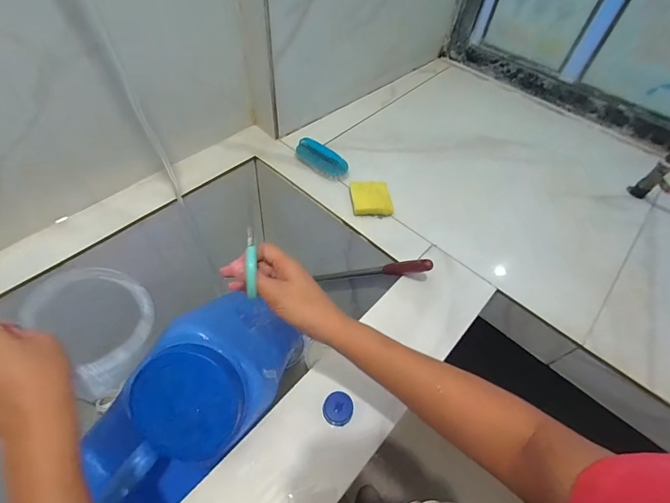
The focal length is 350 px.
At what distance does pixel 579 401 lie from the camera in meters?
0.601

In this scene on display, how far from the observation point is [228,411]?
14.97 inches

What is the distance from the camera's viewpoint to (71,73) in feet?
1.697

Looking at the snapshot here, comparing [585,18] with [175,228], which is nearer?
[175,228]

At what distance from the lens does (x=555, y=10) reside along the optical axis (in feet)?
2.696

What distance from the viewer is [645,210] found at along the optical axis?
2.281ft

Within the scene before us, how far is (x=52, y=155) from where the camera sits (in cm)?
55.1

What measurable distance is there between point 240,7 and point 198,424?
661mm

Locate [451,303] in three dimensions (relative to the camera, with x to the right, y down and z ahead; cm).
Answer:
(18.7, 8.4, 56.8)

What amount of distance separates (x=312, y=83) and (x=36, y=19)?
46.0cm

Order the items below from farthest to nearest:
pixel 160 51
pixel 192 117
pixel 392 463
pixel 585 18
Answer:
pixel 392 463 → pixel 585 18 → pixel 192 117 → pixel 160 51

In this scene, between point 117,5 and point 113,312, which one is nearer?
point 113,312

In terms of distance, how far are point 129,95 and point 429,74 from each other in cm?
77.4

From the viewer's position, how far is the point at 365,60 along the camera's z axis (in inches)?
32.48

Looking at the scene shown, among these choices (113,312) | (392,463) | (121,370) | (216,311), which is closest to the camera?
(121,370)

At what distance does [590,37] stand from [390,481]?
1275mm

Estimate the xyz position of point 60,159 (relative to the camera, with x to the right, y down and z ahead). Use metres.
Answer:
(-0.438, -0.146, 0.562)

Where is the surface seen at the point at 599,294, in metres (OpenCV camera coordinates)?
(0.491, 0.080, 0.655)

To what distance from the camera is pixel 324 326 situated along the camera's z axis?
0.337 meters

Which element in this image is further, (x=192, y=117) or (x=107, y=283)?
(x=192, y=117)

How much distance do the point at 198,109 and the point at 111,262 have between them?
12.87 inches

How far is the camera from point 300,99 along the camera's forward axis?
762 millimetres

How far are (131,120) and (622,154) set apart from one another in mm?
960
